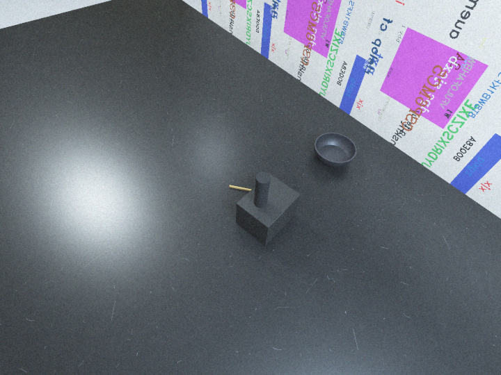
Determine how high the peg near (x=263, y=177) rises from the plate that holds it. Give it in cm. 7 cm.
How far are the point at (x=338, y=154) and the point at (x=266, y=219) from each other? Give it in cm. 27 cm.
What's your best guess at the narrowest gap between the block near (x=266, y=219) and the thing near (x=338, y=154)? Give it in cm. 13 cm.
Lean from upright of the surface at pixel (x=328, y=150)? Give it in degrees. 90°.
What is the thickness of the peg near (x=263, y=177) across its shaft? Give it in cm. 2 cm.
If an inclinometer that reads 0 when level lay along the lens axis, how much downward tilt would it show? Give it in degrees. 53°.
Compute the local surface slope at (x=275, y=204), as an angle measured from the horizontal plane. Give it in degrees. 0°.
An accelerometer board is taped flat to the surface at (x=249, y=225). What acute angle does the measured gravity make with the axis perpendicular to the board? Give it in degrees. 90°.
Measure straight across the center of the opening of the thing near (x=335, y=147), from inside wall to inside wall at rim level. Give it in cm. 8 cm.
